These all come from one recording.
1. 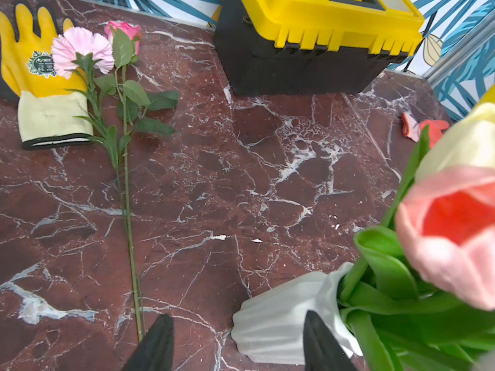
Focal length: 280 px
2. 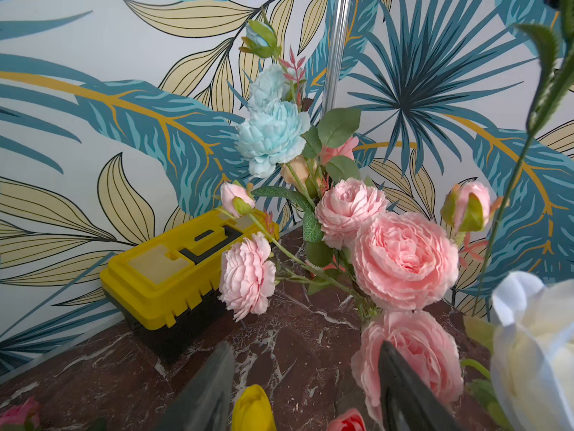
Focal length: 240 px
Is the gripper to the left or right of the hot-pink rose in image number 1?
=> right
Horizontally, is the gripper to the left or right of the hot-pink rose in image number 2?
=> left
